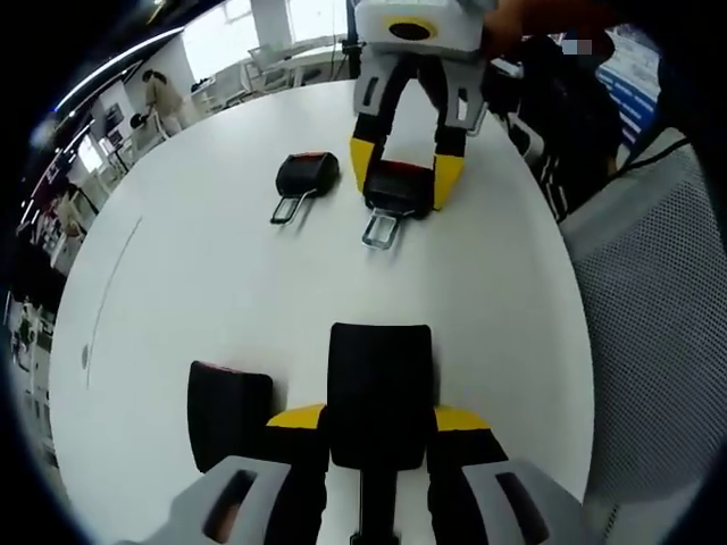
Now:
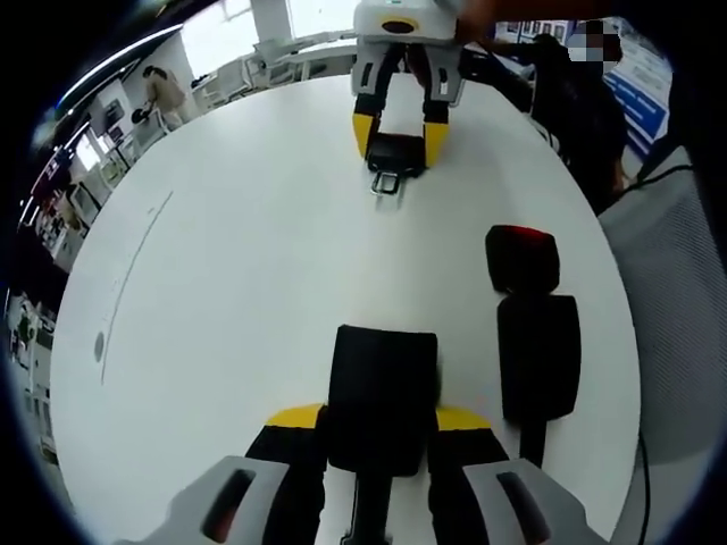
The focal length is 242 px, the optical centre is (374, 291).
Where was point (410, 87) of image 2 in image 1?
hidden
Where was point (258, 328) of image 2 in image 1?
[173, 341]
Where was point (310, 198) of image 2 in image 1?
[226, 221]
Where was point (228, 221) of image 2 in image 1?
[169, 244]
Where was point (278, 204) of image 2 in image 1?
[203, 228]
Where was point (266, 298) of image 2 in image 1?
[180, 315]
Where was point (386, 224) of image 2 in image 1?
[277, 245]
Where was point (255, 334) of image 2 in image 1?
[170, 345]
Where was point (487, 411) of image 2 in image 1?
hidden
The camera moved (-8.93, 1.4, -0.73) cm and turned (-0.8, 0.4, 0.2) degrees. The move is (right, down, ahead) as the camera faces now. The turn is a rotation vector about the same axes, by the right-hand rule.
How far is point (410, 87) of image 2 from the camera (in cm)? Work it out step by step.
Same point in image 1: hidden, so can't triangulate
Depth by eye ≈ 33.8 cm
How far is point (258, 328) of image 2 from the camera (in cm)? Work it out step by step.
Same point in image 1: (173, 341)
Lens distortion: too large to triangulate
Depth by eye ≈ 15.6 cm
